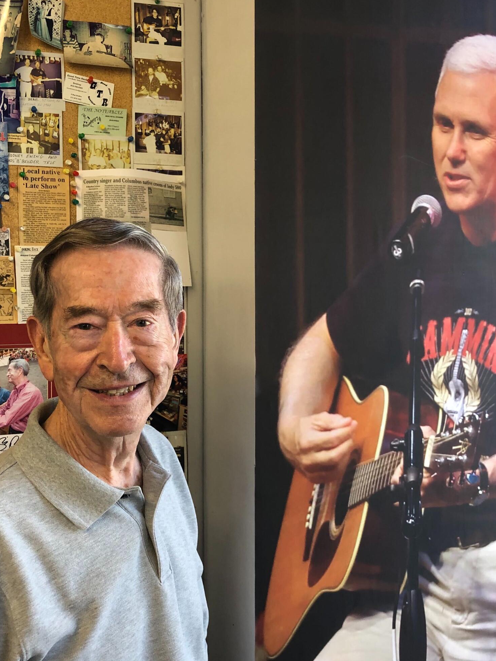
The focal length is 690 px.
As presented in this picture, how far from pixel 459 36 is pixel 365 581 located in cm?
107

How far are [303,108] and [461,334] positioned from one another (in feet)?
1.81

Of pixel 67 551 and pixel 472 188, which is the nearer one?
pixel 67 551

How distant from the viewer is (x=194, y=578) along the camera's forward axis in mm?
1169

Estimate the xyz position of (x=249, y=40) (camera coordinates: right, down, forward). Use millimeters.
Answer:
(2, -514, 1205)

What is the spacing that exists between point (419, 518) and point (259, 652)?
1.28 ft

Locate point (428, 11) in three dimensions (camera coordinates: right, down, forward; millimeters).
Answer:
(346, -613, 1315)

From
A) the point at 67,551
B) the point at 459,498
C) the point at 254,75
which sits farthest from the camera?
the point at 459,498

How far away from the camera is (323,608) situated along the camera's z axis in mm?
1266

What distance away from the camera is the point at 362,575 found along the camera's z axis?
130 centimetres

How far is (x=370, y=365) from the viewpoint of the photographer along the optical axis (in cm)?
128

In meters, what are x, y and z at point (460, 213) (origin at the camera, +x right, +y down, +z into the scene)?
(0.42, -0.23, 1.37)

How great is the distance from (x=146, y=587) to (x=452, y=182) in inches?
36.7

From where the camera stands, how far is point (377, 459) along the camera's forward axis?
1.30 meters

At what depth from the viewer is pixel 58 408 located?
1106mm

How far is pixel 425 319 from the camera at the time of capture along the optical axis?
1.34 m

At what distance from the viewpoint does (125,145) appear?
1418 millimetres

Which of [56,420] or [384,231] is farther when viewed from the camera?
[384,231]

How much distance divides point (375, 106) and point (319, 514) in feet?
2.47

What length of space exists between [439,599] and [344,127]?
3.07 ft

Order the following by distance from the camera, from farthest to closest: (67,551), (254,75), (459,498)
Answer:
(459,498) → (254,75) → (67,551)

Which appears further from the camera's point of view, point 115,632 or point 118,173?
point 118,173

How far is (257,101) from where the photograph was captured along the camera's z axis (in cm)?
118
